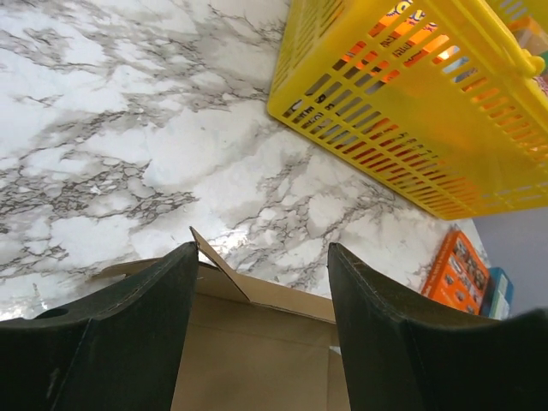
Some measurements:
Operator: How far to the side of the end effector does the basket at pixel [448, 132] lie? Reply in plain English.
Robot: My estimate is 196 millimetres right.
Operator: Suppose you drive the end effector forward by 100 millimetres. Would you still come up short of the basket at pixel [448, 132]?
Robot: yes
